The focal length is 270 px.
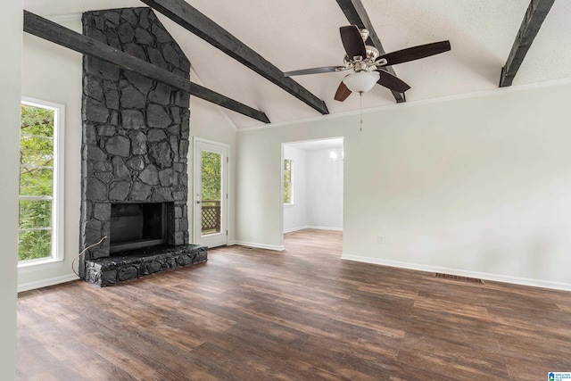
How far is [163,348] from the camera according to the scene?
208 cm

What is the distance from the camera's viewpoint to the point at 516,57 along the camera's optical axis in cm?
295

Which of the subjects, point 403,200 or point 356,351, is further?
point 403,200

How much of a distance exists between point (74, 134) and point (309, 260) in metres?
4.02

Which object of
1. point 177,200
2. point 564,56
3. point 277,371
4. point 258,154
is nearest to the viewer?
point 277,371

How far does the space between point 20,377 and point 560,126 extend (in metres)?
5.89

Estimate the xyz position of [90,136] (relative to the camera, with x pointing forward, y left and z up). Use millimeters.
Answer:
(3627, 2629, 734)

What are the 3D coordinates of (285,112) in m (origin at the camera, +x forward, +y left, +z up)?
(5.38, -0.01, 1.55)

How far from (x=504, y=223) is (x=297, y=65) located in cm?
374

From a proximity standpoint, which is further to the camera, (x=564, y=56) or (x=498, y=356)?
(x=564, y=56)

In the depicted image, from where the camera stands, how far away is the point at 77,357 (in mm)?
1974

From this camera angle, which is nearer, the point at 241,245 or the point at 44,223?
the point at 44,223

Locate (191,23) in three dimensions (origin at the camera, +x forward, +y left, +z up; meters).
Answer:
(2.69, 0.94, 1.67)

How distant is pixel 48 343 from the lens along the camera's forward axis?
2154 millimetres

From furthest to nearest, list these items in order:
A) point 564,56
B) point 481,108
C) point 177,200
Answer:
point 177,200 > point 481,108 > point 564,56

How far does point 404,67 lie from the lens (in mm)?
3889

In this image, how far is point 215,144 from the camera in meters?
5.72

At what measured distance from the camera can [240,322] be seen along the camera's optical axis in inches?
98.5

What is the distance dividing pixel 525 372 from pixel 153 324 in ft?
9.57

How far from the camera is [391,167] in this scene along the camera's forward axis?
14.7ft

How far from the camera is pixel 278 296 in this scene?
3.12m

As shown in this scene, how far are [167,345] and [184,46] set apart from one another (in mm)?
4619

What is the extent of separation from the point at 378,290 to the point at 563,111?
329 cm
